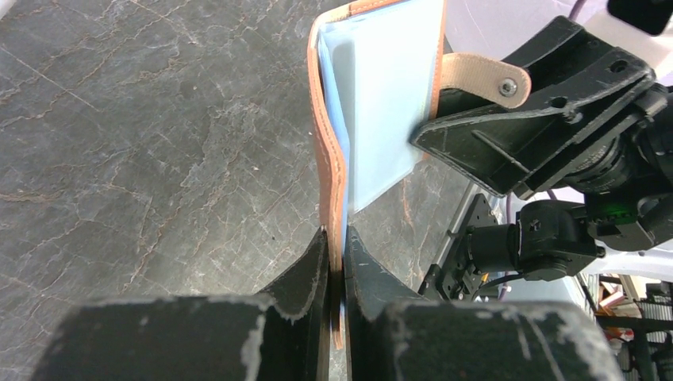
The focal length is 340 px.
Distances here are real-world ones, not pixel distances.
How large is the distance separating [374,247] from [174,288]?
19.8cm

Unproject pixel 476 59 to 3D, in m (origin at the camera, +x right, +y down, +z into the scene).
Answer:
(0.070, -0.069, 0.178)

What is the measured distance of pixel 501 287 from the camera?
522 millimetres

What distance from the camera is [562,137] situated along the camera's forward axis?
0.627 ft

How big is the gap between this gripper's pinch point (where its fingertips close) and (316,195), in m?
0.171

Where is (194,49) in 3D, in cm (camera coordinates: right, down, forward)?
(-11.4, -10.9, 26.3)

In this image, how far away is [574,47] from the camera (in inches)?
7.93

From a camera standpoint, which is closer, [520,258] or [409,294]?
[409,294]

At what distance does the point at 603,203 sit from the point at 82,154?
37.2cm

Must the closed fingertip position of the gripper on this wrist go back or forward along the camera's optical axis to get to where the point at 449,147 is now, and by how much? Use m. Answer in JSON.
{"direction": "forward", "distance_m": 0.047}

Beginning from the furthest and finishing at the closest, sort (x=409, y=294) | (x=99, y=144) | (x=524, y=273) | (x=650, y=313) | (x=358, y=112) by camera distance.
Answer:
(x=650, y=313)
(x=524, y=273)
(x=99, y=144)
(x=358, y=112)
(x=409, y=294)

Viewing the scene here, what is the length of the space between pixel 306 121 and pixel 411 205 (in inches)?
6.70

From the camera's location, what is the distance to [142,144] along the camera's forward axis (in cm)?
22.5

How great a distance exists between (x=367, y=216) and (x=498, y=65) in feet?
0.700

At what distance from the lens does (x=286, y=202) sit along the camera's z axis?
0.293 meters

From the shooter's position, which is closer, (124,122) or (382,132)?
(382,132)

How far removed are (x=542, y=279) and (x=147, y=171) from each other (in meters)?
0.416

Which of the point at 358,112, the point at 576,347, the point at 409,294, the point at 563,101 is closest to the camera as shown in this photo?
the point at 576,347

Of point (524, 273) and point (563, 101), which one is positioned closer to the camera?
point (563, 101)

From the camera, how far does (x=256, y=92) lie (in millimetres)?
295

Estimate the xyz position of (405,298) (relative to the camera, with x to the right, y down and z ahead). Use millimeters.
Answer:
(14, 23, 74)

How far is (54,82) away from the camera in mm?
199

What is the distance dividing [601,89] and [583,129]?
0.022 metres

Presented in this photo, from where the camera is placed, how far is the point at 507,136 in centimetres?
19.8

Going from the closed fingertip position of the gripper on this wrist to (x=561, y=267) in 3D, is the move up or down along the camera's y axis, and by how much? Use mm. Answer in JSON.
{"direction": "down", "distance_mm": 63}

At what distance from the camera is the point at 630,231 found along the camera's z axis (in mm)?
273

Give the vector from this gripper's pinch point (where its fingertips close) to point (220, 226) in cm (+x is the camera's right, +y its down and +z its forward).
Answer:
(-8.7, 0.7, 10.1)
